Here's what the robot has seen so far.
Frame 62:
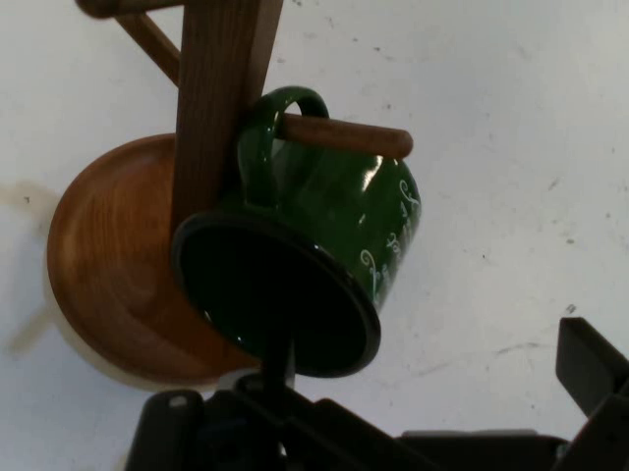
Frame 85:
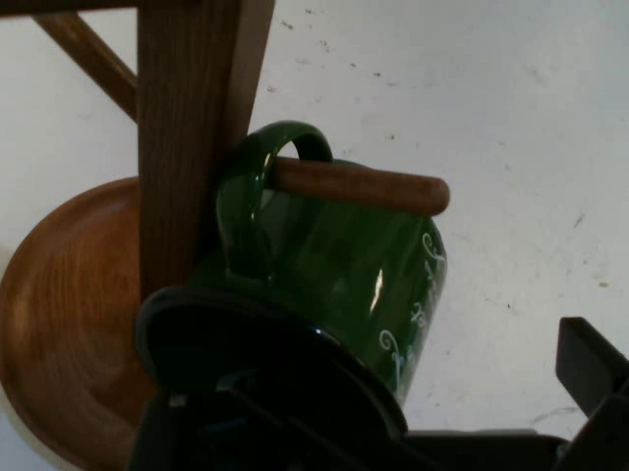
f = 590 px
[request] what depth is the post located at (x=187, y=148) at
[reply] 15.1 centimeters
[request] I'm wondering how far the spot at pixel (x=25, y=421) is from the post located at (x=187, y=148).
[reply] 15.8 centimeters
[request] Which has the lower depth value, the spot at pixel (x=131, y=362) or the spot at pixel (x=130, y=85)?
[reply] the spot at pixel (x=130, y=85)
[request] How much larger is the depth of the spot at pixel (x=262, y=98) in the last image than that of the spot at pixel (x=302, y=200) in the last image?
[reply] 20.0 centimeters
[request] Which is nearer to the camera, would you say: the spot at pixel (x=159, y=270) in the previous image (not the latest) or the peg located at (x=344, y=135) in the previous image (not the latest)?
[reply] the peg located at (x=344, y=135) in the previous image (not the latest)
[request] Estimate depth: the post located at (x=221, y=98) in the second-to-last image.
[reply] 19.7 centimeters
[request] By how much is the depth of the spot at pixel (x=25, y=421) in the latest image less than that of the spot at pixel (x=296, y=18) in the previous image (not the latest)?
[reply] 21.0 centimeters
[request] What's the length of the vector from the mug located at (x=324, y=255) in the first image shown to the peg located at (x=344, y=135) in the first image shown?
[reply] 4.1 centimeters
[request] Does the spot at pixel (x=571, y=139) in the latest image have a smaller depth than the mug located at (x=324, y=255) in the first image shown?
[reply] no
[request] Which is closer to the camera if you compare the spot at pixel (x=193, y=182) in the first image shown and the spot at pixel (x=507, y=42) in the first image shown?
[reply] the spot at pixel (x=193, y=182) in the first image shown
